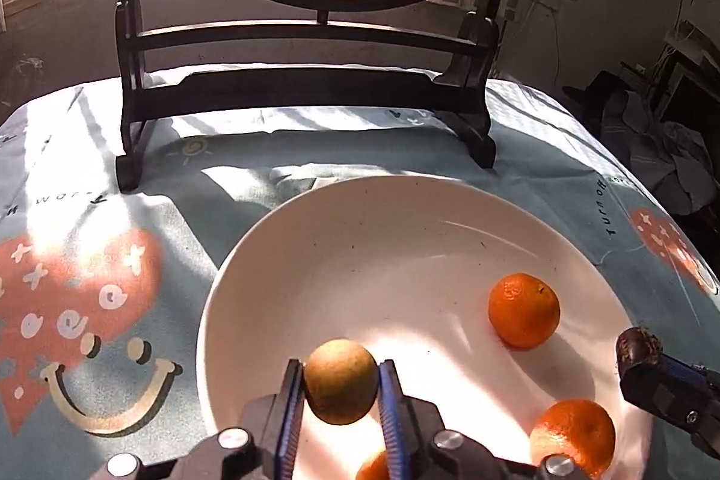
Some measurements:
The small olive-brown fruit width? Answer: ~2.3 centimetres
Please compare the round painted screen and the small olive-brown fruit and say which is nearer to the camera. Answer: the small olive-brown fruit
distance from camera to the white plate? Answer: ~20.1 centimetres
What's the length of the vector from the round painted screen located at (304, 98) to the small olive-brown fruit located at (341, 388)? Answer: ~29.7 centimetres
